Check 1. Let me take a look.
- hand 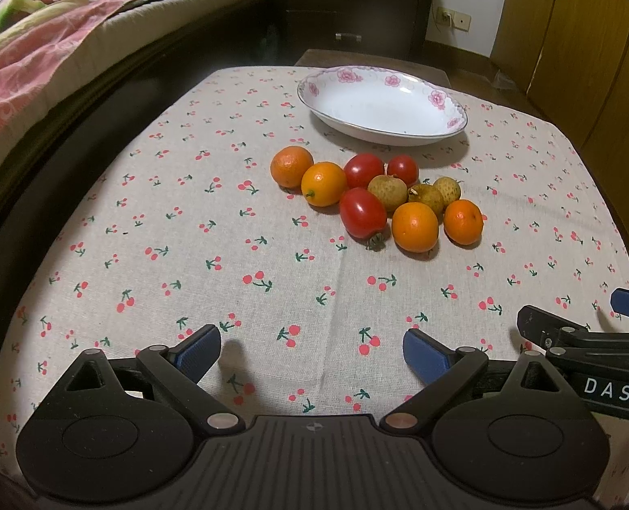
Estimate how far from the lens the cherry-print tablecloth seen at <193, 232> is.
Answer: ~0.213m
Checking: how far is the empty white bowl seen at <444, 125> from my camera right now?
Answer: ~0.294m
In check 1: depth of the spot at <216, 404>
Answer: ~0.066m
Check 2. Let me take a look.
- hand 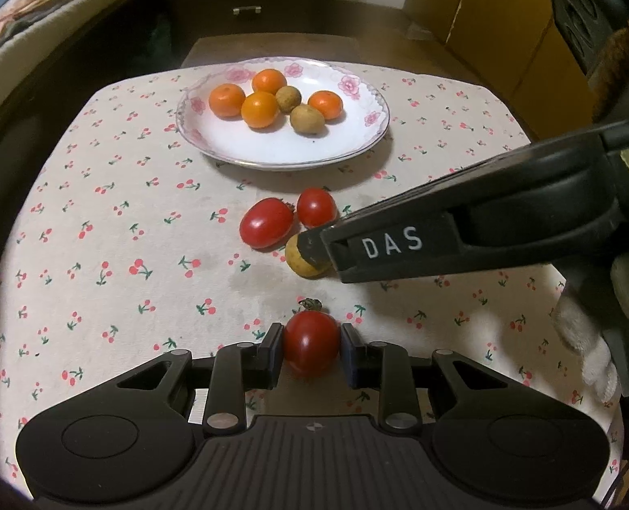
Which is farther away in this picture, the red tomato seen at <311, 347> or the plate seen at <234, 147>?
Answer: the plate
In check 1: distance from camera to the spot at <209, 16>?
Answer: ~0.452m
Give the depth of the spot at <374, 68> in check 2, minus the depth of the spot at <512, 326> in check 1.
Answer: 0.159m
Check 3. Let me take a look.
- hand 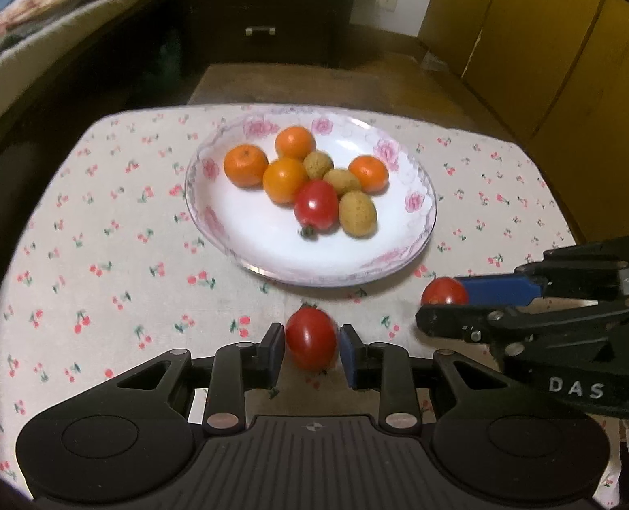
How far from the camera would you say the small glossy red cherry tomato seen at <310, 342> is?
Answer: ~0.146m
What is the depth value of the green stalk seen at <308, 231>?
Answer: ~0.208m
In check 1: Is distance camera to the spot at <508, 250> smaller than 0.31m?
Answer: yes
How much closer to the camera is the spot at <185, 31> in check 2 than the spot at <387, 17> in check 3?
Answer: 0.286m
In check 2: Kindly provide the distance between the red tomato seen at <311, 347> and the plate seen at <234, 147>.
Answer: ~0.179m
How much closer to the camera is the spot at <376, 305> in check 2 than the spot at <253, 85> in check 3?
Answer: 0.173m
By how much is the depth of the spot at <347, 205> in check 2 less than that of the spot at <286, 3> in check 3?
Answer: 0.451m
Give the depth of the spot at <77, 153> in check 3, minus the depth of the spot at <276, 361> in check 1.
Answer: 0.081m
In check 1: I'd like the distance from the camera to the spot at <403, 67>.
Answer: ~0.471m
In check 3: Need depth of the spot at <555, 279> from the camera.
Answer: ~0.126m
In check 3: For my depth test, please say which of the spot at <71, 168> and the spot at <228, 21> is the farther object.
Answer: the spot at <228, 21>
